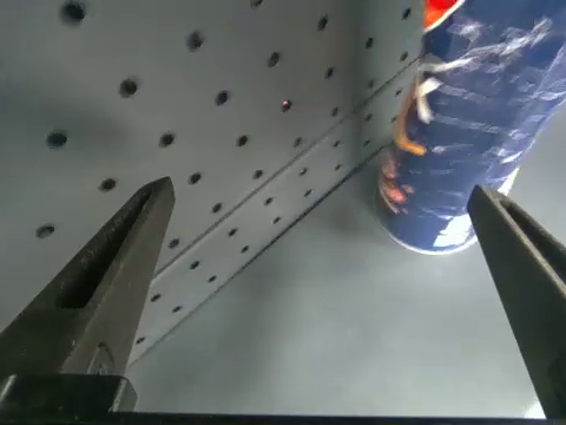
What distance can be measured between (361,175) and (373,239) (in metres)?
0.043

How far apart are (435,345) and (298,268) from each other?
0.081m

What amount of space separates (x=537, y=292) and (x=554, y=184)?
177 mm

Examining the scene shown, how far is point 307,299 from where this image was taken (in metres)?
0.213

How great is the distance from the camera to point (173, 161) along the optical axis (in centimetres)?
12.6

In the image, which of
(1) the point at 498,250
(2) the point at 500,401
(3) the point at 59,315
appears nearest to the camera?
(3) the point at 59,315

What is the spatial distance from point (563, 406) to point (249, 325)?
0.496ft

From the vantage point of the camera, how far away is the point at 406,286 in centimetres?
21.1

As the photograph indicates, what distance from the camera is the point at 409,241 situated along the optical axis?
21.7 centimetres

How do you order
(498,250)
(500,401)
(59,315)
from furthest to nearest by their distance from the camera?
(500,401)
(498,250)
(59,315)

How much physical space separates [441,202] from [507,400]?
0.098 meters

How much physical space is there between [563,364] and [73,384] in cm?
9.5

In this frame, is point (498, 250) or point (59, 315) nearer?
point (59, 315)

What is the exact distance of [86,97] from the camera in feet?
0.304

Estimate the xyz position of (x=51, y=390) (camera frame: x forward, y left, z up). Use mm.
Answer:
(62, 37, -28)

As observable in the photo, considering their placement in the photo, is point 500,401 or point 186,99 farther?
point 500,401

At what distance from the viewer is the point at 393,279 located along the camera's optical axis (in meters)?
0.213

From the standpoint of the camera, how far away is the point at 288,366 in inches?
7.80

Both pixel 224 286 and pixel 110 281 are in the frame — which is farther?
pixel 224 286

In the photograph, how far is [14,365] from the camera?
0.217 feet

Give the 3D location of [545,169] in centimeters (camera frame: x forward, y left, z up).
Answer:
(23.5, -16.0, 2.6)

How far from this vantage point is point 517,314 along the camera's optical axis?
0.098 metres

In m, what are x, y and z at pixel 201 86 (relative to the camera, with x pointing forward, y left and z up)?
(0.114, 0.024, 0.036)
